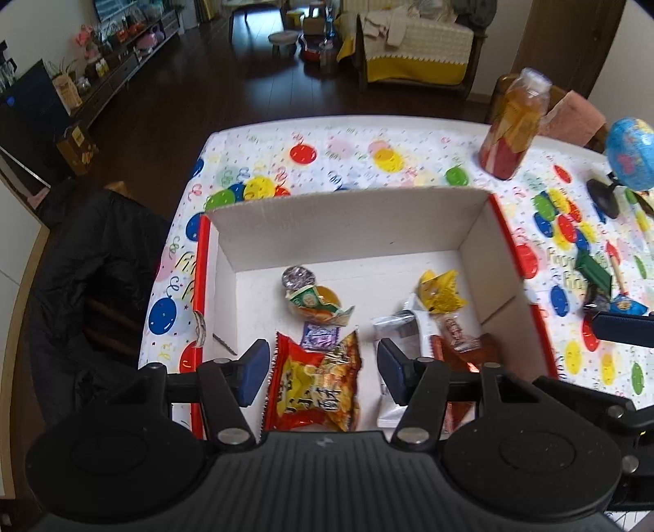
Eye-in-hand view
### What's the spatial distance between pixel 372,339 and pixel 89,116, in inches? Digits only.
99.4

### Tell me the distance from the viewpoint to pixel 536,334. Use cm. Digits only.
20.7

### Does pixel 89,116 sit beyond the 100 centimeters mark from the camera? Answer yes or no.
yes

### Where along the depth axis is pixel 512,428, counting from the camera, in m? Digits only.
0.053

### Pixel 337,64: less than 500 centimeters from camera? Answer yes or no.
yes

